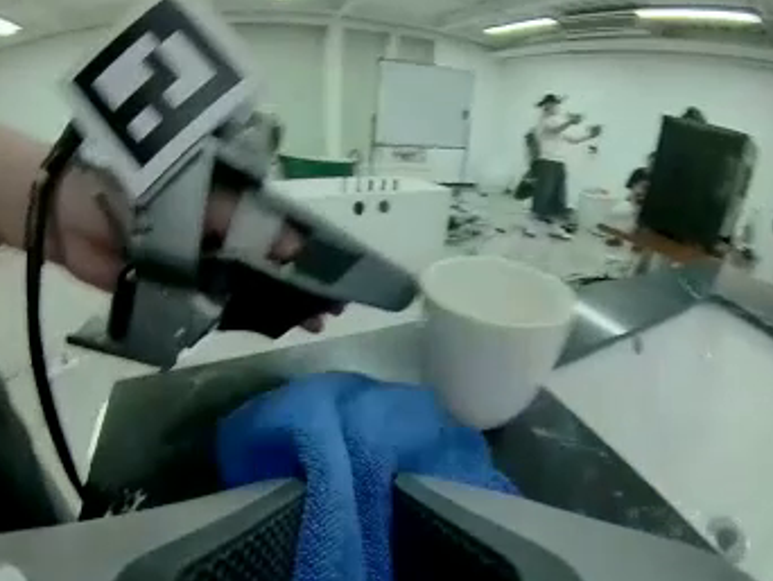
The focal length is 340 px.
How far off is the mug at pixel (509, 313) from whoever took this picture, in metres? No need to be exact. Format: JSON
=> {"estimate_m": 0.19}
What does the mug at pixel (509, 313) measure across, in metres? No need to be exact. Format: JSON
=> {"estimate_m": 0.07}
